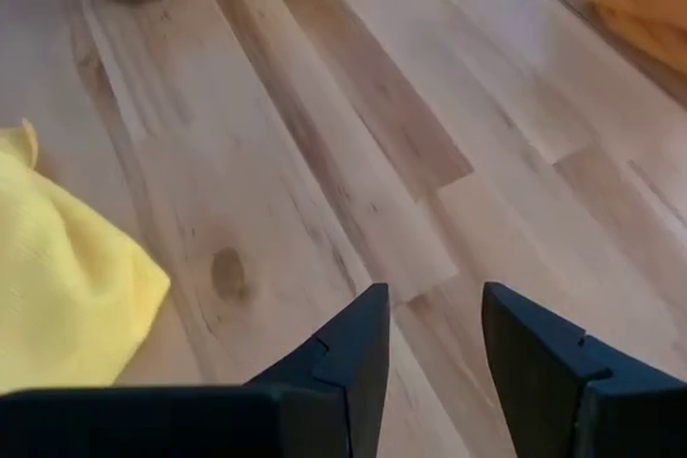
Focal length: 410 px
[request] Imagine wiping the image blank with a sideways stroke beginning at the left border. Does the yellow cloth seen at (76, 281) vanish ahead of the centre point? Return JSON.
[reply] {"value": "yes"}
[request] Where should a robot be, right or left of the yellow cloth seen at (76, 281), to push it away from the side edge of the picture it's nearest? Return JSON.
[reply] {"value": "left"}
